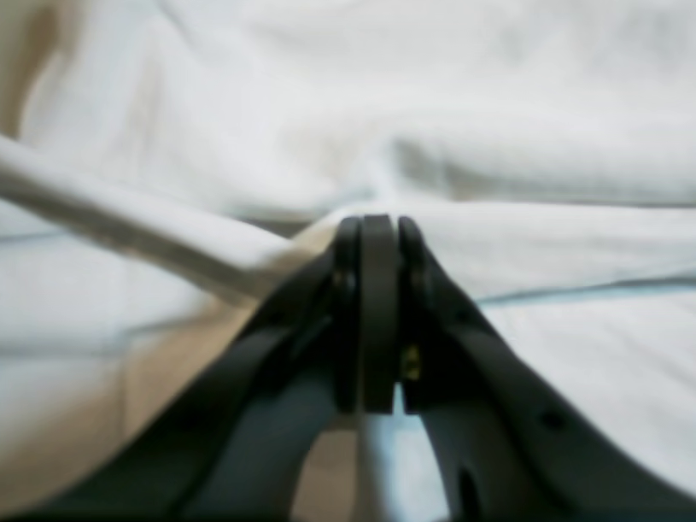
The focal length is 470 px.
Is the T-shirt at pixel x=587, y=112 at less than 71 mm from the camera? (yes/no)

No.

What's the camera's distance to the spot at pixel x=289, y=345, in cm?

Approx. 8.1 cm.

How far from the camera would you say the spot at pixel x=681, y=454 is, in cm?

Approx. 11.3 cm.

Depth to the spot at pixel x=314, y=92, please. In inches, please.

Approx. 6.4 in.

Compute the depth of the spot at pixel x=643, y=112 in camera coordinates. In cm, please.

Approx. 14.0 cm.

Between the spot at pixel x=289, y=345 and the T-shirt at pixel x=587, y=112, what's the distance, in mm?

Approx. 123 mm.

